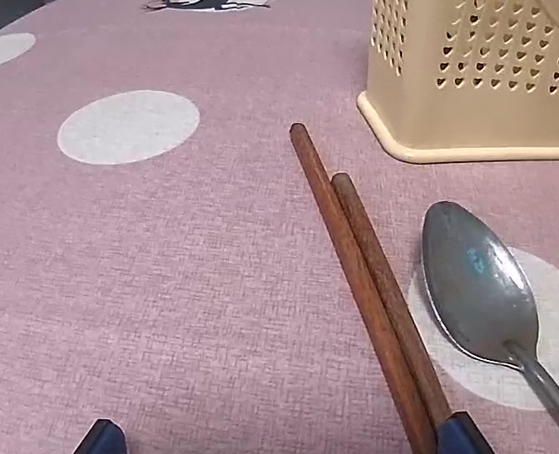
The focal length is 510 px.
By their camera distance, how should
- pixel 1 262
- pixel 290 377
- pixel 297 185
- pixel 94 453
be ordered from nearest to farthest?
pixel 94 453 < pixel 290 377 < pixel 1 262 < pixel 297 185

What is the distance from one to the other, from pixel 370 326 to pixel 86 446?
88 mm

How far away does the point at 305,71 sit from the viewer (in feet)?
0.929

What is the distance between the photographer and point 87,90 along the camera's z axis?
0.270m

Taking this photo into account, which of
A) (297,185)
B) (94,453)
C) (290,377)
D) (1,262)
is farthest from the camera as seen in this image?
(297,185)

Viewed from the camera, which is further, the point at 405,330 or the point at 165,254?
the point at 165,254

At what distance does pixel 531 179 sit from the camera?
0.697 feet

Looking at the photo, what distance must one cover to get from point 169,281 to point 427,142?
0.124 meters

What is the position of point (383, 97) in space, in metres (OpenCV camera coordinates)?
(0.047, -0.060, 0.226)

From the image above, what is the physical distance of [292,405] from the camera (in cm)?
13.1

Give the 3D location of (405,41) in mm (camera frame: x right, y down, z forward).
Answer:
(49, -73, 187)

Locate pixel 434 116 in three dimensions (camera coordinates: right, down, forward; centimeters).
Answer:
(6.5, -4.7, 20.5)

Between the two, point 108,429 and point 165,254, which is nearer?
point 108,429

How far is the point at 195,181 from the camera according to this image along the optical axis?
0.670 ft

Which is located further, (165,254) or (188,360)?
(165,254)

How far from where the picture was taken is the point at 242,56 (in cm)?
29.8

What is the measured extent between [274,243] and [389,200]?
0.051m

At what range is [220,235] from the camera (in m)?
0.180

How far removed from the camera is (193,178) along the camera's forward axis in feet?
0.673

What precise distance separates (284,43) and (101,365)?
24.4 centimetres

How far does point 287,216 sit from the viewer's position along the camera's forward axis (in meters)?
0.189

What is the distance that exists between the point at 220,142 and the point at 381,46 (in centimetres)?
8.4

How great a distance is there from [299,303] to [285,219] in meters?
0.039
